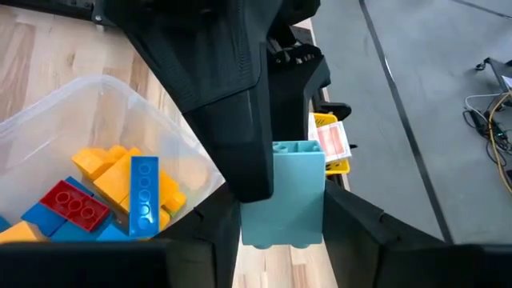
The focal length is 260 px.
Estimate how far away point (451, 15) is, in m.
2.98
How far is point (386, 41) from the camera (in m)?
2.35
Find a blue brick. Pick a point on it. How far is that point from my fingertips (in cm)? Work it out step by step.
Where the fingertips would meet: pixel (281, 189), depth ≈ 10.9 cm
Blue brick: pixel (282, 219), depth ≈ 9.6 cm
Ahead = object depth − fingertip depth = 9.6 − 10.9 = -1.3 cm
Right of the fingertips ≈ -0.1 cm
Down from the fingertips ≈ 0.9 cm
Total distance = √(ahead² + right² + down²) = √((-1.3)² + (-0.1)² + 0.9²) = 1.6 cm
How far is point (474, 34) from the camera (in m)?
2.97
